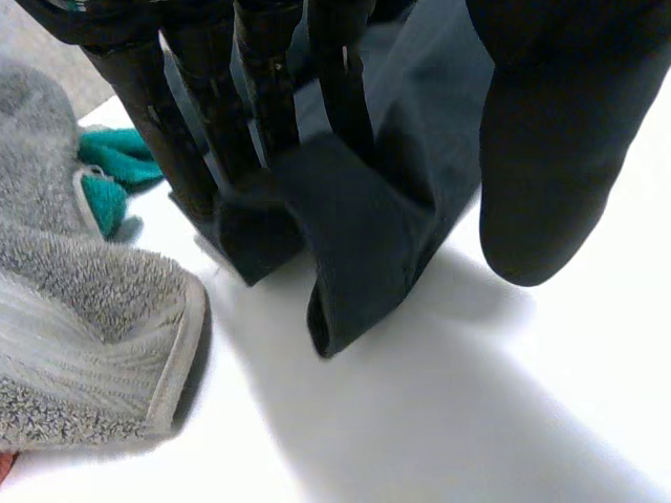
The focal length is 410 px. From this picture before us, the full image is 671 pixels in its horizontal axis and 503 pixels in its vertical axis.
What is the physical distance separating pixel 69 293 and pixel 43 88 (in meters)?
0.15

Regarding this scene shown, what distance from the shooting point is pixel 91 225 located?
0.723 ft

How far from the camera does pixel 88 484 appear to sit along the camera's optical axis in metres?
0.14

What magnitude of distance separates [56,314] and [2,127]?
131mm

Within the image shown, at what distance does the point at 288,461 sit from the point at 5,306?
5.03 inches

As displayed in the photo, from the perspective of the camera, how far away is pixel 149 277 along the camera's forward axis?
0.19 m

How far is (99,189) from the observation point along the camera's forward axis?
0.23 meters

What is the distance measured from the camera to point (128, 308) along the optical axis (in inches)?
7.05

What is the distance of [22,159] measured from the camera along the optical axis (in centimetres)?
21.6

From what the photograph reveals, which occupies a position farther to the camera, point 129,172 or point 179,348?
point 129,172

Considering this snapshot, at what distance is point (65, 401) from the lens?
141 millimetres

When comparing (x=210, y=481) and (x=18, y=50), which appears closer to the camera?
(x=210, y=481)

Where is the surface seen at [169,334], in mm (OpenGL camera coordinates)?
(-61, -29, -150)

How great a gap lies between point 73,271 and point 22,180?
0.07 metres

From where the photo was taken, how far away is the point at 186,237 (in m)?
0.23

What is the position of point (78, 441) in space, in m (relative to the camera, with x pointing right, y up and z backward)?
(-0.089, -0.065, -0.141)

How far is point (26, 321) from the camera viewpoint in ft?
0.51

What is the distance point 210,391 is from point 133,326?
0.05m

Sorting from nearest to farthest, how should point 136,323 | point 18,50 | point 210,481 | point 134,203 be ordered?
1. point 210,481
2. point 136,323
3. point 134,203
4. point 18,50

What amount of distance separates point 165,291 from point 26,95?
162mm

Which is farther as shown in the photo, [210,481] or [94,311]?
[94,311]

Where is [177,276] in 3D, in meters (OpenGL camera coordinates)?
(-0.072, -0.010, -0.186)

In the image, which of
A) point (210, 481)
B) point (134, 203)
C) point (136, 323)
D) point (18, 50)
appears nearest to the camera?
point (210, 481)
